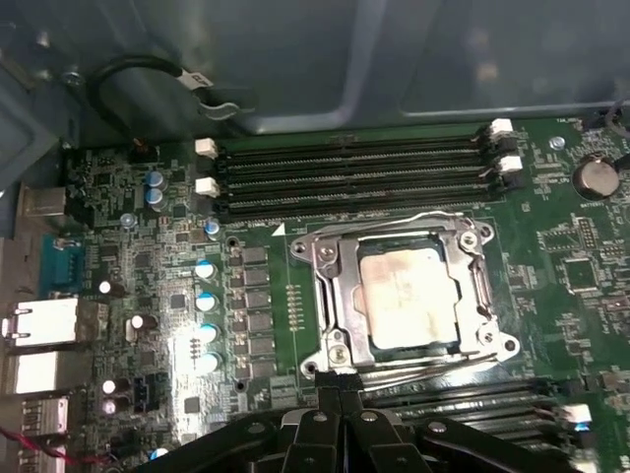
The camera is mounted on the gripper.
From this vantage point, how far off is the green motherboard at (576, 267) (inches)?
7.8 inches

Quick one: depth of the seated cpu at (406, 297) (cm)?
18.0 centimetres

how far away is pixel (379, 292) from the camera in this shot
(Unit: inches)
7.1 inches

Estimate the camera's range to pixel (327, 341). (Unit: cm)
17.8 centimetres

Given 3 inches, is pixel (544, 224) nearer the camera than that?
no

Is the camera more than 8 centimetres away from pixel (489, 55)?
yes

